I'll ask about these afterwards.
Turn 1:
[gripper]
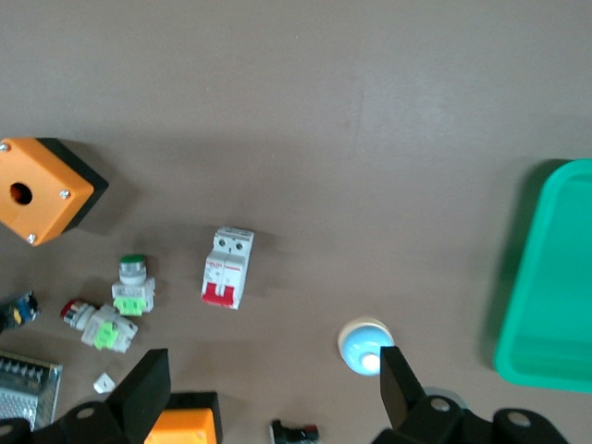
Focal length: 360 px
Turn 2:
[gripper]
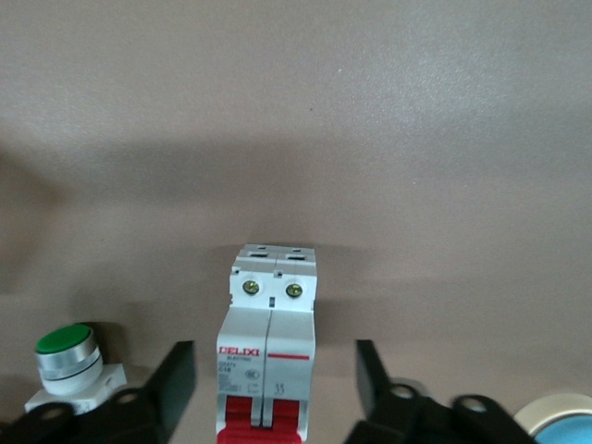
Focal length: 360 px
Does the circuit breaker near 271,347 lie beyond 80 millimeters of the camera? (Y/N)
Y
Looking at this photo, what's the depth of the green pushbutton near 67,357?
About 179 millimeters
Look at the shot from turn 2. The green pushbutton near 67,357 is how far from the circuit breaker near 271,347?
About 119 millimeters
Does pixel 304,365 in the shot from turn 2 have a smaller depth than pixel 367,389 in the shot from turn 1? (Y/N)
Y
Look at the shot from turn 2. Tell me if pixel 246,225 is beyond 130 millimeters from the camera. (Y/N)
Y
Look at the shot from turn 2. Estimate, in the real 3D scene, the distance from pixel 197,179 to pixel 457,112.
About 131 millimeters
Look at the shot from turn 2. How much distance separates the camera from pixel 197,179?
About 180 millimeters
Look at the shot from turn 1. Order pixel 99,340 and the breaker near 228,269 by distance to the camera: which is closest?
The breaker near 228,269
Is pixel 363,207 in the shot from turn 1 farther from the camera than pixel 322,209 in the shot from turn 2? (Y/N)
Y
